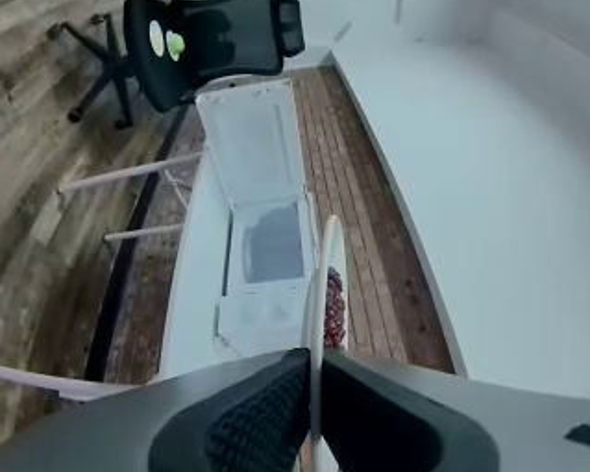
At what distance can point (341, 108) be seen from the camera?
1948 millimetres

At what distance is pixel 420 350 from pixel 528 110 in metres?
1.854

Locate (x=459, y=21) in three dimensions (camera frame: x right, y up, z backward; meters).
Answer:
(1.728, 2.247, -2.160)

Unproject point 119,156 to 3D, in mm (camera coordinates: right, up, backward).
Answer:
(-990, 427, -1392)

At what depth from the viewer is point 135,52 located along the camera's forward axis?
35.53 inches

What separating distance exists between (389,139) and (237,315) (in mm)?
1260

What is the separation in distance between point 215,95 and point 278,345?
0.630 metres

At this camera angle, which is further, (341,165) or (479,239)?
(341,165)

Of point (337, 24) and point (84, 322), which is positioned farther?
point (337, 24)

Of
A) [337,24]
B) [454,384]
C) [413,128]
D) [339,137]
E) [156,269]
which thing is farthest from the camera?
[337,24]

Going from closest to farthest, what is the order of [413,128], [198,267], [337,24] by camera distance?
[198,267]
[413,128]
[337,24]

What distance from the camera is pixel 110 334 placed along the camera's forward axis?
3.554 ft

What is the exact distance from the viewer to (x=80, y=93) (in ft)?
3.494

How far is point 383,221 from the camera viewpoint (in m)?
1.290

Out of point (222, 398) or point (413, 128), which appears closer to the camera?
point (222, 398)

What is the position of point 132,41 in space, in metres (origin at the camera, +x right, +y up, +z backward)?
(-0.657, 0.749, -0.869)

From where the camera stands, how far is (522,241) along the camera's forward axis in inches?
37.55

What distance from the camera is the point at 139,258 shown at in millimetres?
1320

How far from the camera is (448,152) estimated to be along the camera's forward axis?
4.326 ft

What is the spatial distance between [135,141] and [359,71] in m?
1.777

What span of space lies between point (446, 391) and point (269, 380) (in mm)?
52

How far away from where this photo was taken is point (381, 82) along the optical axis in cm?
187.0

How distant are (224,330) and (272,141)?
49.7 centimetres
